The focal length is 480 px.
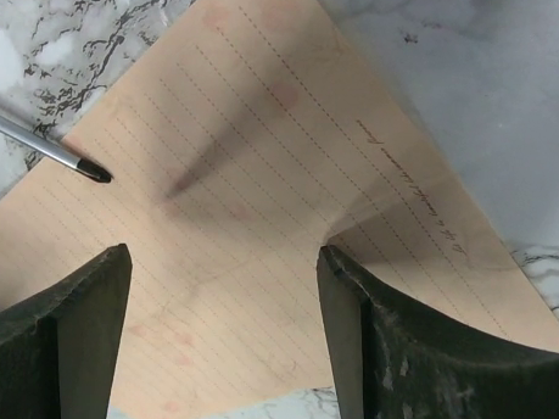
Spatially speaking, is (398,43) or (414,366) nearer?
(414,366)

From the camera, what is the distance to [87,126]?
151 millimetres

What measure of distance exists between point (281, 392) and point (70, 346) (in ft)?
0.466

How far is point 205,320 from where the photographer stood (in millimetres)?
202

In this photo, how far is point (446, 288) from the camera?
147 mm

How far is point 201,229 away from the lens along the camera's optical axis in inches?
6.51

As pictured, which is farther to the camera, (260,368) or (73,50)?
(260,368)

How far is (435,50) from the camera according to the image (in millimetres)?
104

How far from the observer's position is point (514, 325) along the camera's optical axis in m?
0.149

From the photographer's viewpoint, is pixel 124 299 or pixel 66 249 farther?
pixel 66 249

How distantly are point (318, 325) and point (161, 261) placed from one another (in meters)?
0.065

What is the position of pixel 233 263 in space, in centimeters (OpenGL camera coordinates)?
(-1.7, -1.9, -17.2)

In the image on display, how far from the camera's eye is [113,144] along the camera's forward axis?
152 millimetres

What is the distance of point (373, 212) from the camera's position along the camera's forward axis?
13.7 centimetres

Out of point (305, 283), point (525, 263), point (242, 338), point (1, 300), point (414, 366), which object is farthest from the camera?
point (1, 300)

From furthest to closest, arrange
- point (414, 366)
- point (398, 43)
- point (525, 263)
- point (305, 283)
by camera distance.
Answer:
point (305, 283), point (525, 263), point (398, 43), point (414, 366)

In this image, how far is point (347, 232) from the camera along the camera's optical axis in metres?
0.145

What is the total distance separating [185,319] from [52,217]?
7.1 cm

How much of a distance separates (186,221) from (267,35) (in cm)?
7.5

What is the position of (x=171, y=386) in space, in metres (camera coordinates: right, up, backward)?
(-0.058, -0.094, -0.252)

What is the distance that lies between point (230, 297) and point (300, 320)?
28 millimetres

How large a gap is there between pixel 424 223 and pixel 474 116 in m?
0.034

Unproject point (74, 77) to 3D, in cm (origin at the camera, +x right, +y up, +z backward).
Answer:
(-6.2, 4.0, -14.0)
